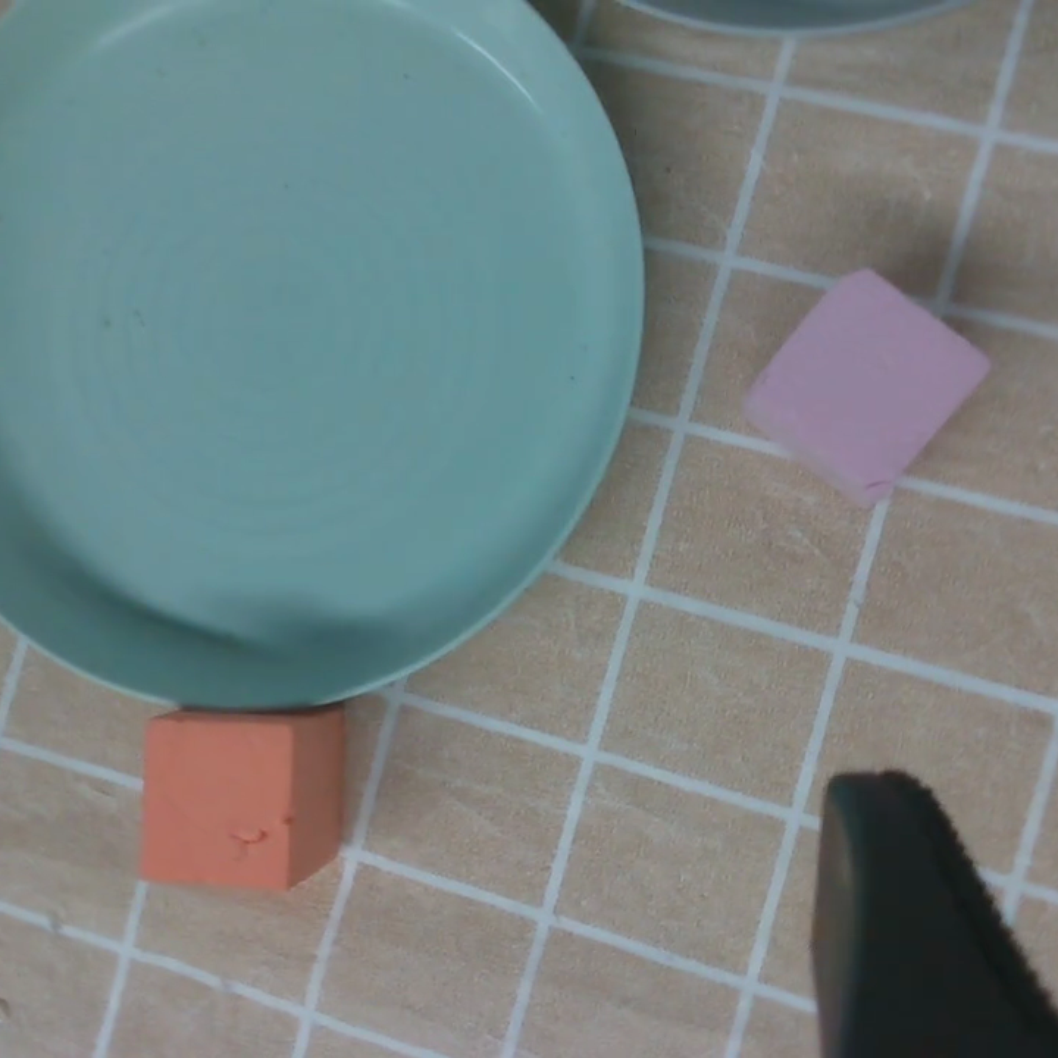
For the orange-red block, the width is 5 centimetres.
The straight-line distance between the cloth @ (1051, 801) and the orange-red block @ (243, 798) is 18 centimetres.
